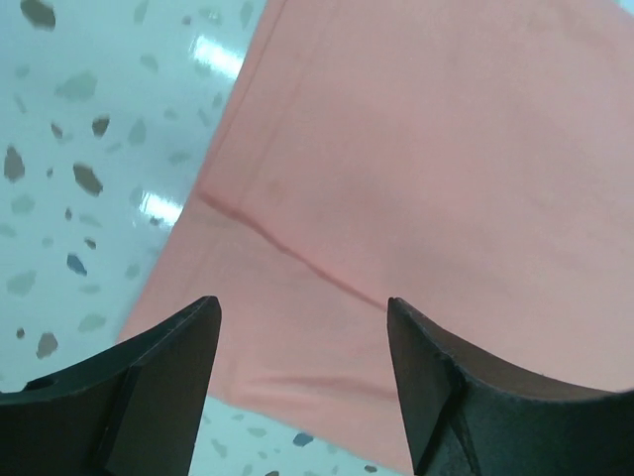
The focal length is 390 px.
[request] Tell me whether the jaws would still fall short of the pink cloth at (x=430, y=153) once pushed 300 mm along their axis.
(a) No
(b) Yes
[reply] a
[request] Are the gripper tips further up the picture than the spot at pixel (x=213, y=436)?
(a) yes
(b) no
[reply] a
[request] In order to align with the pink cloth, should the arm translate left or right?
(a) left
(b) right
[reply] b
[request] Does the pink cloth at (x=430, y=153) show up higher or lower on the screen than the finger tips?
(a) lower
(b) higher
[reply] b
